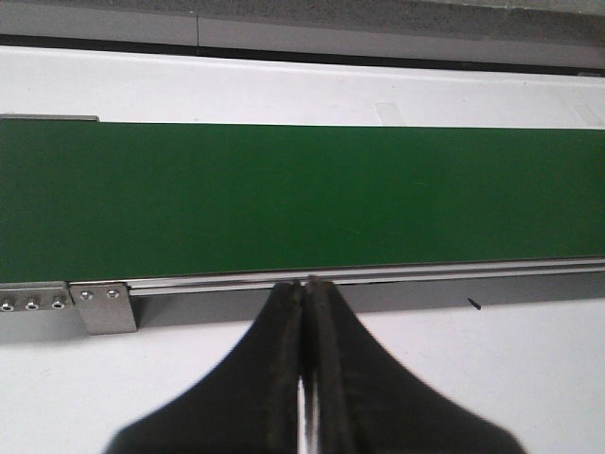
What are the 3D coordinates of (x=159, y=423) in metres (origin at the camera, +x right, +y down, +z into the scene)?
(-0.019, 0.029, 0.063)

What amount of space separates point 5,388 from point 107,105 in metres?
0.30

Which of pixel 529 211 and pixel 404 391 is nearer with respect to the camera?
pixel 404 391

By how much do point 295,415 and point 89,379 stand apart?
0.967 ft

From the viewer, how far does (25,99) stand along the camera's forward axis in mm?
484

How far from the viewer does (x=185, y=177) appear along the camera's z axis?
360 mm

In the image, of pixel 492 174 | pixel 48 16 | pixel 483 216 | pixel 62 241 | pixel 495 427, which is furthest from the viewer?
pixel 48 16

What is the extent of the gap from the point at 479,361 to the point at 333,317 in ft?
1.05

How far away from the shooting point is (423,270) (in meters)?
0.34

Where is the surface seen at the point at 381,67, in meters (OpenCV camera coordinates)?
(0.104, -0.184, 0.619)

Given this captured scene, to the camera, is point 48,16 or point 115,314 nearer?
point 115,314

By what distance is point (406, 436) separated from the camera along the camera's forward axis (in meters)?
0.06

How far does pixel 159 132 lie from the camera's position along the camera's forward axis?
0.39 m

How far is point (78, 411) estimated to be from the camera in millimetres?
305

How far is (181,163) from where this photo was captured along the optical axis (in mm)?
368

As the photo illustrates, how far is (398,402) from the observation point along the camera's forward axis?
2.69 inches

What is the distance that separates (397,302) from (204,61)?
37.1cm

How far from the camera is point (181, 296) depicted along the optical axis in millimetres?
369

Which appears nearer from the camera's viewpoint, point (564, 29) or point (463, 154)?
point (463, 154)

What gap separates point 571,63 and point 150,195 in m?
0.63

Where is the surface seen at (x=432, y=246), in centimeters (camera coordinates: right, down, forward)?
(9.7, 3.0, 34.9)

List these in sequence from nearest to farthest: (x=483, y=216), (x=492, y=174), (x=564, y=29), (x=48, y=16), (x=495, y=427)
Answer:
(x=495, y=427)
(x=483, y=216)
(x=492, y=174)
(x=48, y=16)
(x=564, y=29)

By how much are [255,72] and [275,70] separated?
0.03 meters
